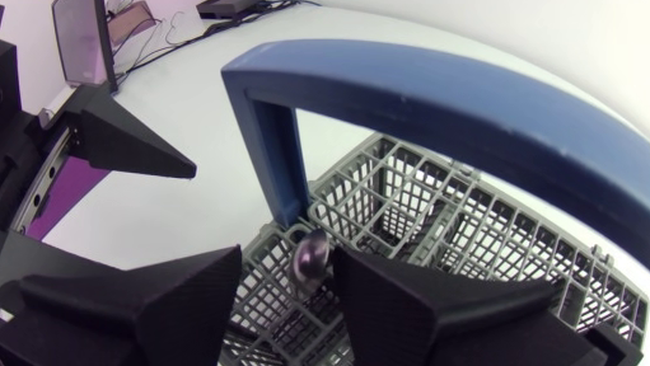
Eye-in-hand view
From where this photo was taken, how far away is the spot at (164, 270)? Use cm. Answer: 5.7
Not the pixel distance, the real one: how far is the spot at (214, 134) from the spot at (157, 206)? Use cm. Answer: 13.2
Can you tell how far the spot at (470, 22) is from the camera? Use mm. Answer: 462
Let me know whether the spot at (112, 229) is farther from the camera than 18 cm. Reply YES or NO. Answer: YES
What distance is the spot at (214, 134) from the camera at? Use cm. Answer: 38.5
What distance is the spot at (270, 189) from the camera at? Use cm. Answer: 11.2
